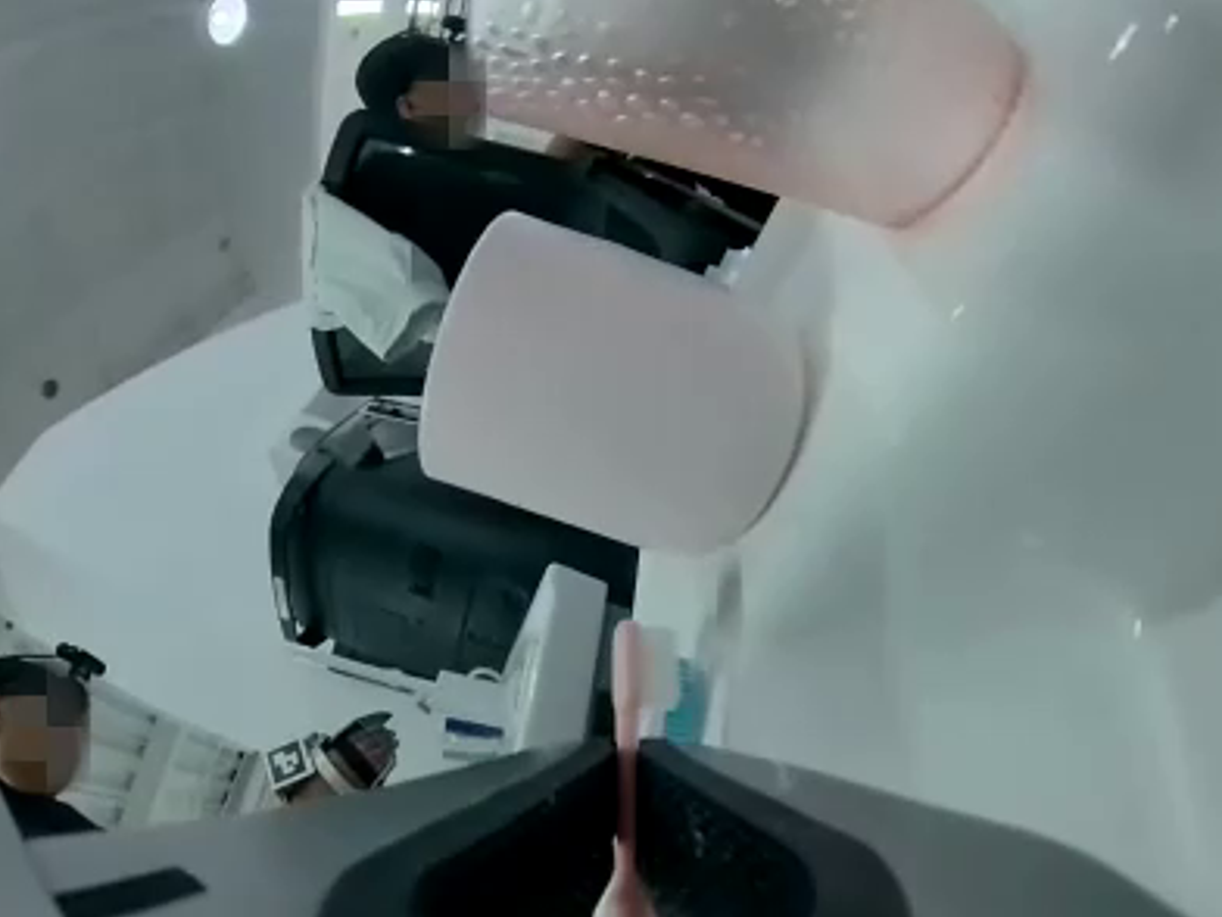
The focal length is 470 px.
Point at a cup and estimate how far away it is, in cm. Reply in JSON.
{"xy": [600, 388], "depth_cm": 10.8}
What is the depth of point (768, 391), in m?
0.116
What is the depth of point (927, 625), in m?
0.068
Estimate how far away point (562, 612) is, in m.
0.388
